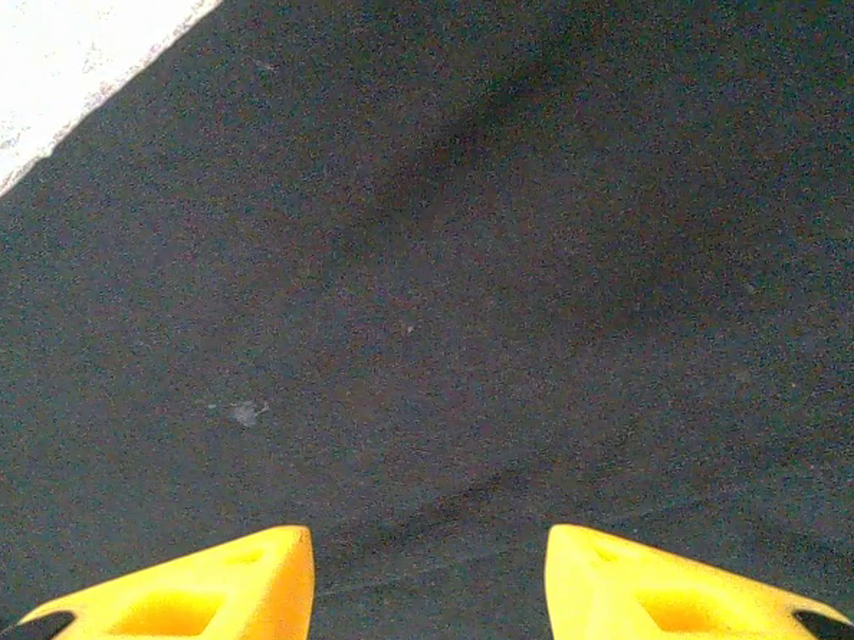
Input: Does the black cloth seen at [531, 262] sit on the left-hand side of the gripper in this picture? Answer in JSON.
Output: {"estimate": false}
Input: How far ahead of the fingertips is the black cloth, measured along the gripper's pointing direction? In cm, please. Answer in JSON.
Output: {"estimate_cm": 5.6}
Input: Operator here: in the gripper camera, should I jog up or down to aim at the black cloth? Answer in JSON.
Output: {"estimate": "up"}
